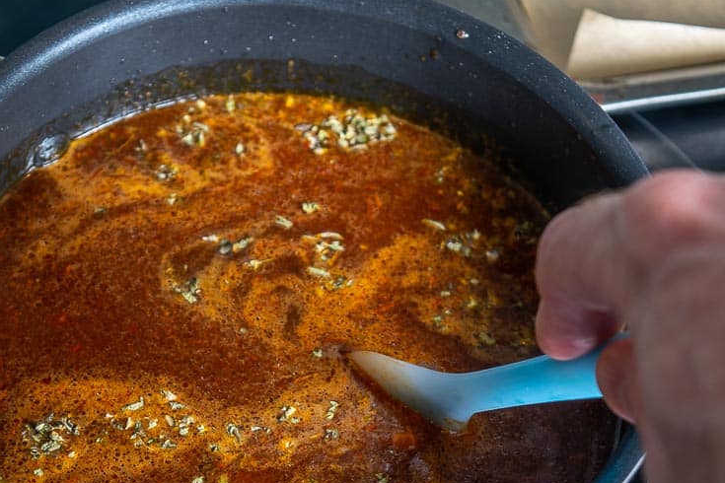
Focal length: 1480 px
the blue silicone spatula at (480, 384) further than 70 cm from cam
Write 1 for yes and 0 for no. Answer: 0
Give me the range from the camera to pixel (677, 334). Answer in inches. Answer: Looks like 12 in.
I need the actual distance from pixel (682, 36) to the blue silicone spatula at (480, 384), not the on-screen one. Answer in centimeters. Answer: Just about 25 cm.
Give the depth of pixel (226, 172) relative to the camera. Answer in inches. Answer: I'd say 24 in.
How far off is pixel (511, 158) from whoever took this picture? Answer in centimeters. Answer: Looks like 62 cm.
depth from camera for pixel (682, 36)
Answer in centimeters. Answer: I'd say 66 cm.
